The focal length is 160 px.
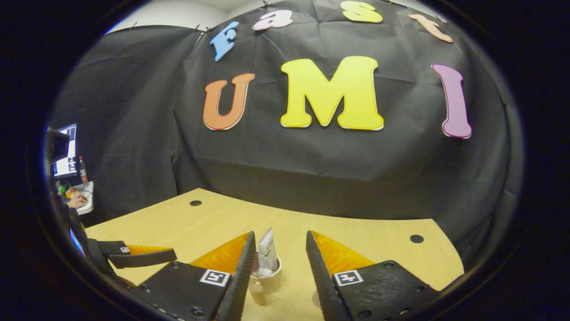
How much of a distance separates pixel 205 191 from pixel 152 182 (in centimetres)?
32.6

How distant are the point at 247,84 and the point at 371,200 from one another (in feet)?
2.392

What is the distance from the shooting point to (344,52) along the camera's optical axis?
0.434m

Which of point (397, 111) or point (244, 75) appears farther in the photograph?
point (244, 75)

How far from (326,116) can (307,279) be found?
1.742ft

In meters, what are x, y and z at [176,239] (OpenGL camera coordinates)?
(-0.332, -0.271, -0.344)

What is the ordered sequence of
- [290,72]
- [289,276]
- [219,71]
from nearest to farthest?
[289,276], [290,72], [219,71]

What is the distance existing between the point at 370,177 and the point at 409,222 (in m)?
0.287

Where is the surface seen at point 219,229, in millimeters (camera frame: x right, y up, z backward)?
(-207, -249, -433)

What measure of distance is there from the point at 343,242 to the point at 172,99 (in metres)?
1.225

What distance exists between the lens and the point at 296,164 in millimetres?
553

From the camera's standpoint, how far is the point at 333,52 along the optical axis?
1.488 ft

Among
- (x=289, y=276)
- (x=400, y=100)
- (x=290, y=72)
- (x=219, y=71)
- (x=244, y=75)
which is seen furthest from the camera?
(x=219, y=71)

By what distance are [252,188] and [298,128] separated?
0.329 metres

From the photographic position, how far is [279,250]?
36.8 cm

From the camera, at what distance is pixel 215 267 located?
0.247 ft

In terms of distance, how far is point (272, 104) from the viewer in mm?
584

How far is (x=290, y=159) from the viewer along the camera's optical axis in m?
0.561

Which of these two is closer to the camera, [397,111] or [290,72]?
[397,111]

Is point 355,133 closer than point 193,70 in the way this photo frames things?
Yes

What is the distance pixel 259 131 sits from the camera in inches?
24.00

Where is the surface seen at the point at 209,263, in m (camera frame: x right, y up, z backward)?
(-0.051, -0.080, -0.078)

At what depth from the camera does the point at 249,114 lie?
0.627 metres
